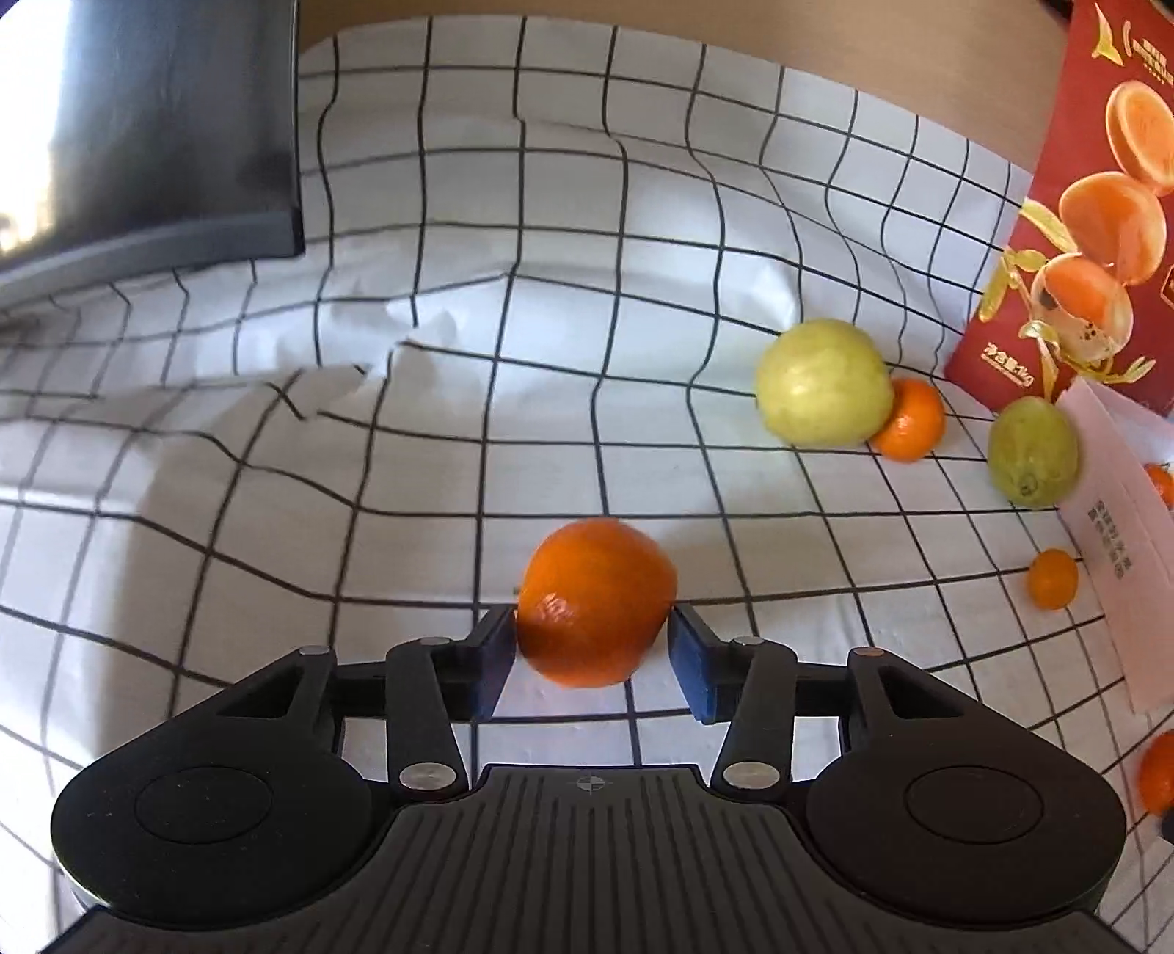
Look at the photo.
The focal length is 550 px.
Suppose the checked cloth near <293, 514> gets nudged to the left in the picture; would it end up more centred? No.
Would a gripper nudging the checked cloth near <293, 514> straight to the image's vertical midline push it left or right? Right.
